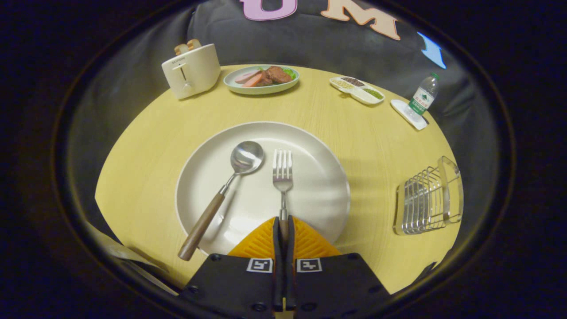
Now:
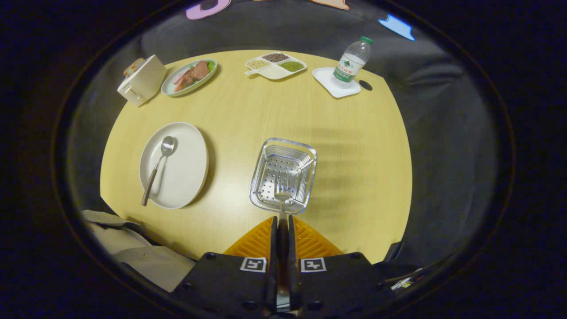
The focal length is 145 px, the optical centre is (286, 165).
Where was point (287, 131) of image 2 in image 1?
[398, 157]
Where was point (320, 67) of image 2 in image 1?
[393, 99]
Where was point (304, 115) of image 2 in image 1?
[404, 143]
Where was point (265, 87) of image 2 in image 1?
[360, 109]
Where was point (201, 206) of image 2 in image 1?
hidden
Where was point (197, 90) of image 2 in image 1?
[278, 95]
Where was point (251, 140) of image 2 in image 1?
[372, 164]
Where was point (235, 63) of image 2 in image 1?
[315, 78]
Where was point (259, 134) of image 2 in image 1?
[378, 158]
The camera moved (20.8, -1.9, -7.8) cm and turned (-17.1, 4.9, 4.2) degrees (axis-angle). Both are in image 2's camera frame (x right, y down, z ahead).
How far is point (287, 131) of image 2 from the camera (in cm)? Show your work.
Match in image 1: (398, 157)
Lens distortion: too large to triangulate
Estimated depth ≈ 31.5 cm
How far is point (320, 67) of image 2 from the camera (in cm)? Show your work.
Match in image 1: (393, 99)
Lens distortion: too large to triangulate
Estimated depth ≈ 36.9 cm
